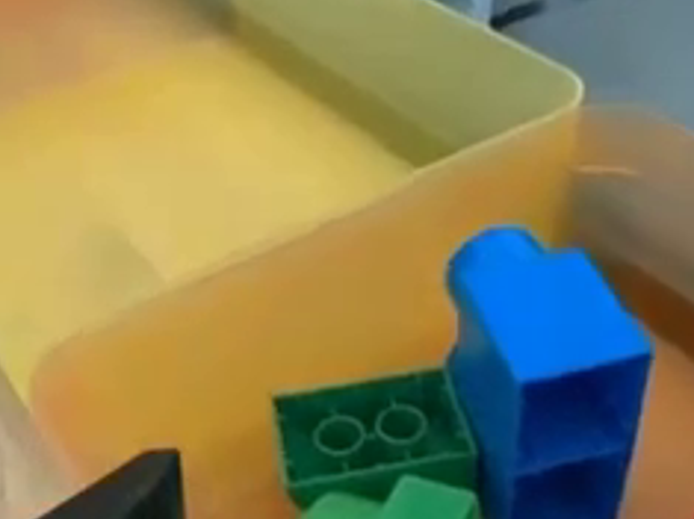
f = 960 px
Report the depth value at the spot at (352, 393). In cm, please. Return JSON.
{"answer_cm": 25.6}
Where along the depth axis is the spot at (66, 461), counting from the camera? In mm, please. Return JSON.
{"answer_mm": 190}
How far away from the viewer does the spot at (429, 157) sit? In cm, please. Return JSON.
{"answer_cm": 36.4}
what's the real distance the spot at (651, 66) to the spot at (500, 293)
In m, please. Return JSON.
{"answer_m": 2.137}
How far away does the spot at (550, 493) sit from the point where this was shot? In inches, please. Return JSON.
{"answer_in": 9.0}
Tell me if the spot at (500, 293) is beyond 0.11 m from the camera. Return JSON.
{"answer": true}
